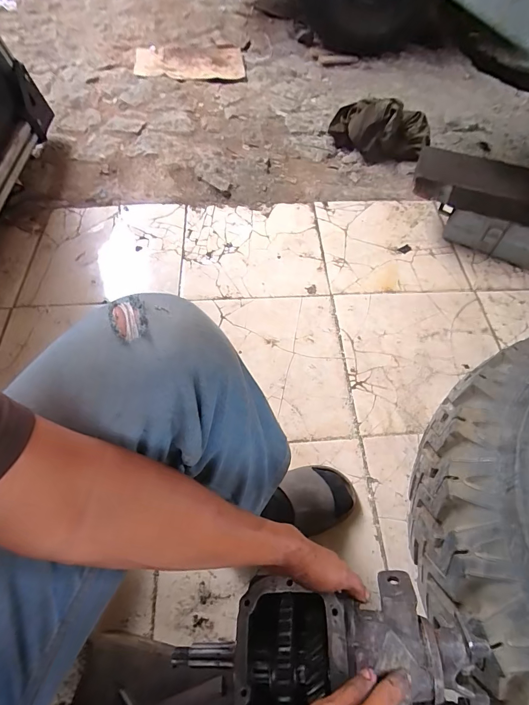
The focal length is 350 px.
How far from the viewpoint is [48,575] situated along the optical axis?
29.1 cm

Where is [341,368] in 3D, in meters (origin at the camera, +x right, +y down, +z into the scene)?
(0.186, 0.042, 0.816)

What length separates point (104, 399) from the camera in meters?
0.26

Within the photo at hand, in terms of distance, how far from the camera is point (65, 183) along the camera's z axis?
1.21m

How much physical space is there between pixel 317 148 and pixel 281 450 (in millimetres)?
1214

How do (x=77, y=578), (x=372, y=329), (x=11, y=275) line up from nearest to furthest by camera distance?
(x=77, y=578) → (x=372, y=329) → (x=11, y=275)

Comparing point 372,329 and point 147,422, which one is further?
point 372,329

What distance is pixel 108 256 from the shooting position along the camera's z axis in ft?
3.41

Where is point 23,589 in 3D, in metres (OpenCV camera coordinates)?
(-0.192, 0.192, 0.283)

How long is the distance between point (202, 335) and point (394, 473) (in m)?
0.56

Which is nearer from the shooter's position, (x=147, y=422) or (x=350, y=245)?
(x=147, y=422)

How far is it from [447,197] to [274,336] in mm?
619

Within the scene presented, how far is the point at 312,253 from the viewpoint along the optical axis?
1024 millimetres

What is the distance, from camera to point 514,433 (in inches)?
19.54

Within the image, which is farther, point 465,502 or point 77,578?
point 465,502

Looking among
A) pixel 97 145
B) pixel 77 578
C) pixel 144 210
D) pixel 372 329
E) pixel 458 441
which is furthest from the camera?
pixel 97 145

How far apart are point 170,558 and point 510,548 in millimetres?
431

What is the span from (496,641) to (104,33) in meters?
2.68

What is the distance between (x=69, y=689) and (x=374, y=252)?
1.14 meters

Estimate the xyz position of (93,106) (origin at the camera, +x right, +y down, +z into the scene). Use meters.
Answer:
(-0.650, -0.940, 1.489)

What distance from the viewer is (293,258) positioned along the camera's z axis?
1028mm

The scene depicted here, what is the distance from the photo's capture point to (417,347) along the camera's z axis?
0.84m

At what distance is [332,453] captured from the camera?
70.0 cm
